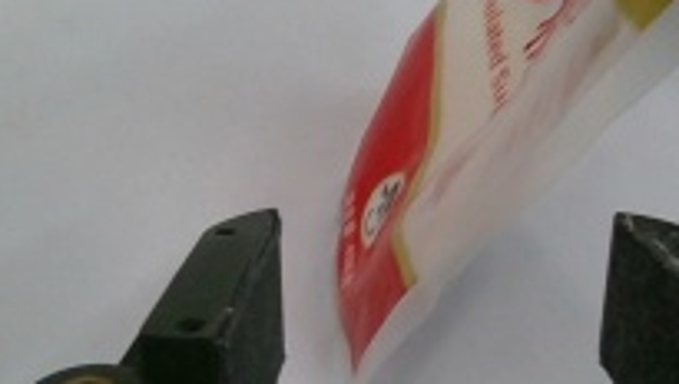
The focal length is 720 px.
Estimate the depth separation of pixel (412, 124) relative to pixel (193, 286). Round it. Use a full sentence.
From the viewpoint, pixel (412, 124) is farther than pixel (193, 286) by approximately 0.11 m.

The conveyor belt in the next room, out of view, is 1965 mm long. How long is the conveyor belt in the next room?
The conveyor belt is 1965 mm long.

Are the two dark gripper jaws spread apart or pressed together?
The jaws are spread apart.

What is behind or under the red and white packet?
A plain, pale surface.

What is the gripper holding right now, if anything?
The gripper does not appear to be holding anything.

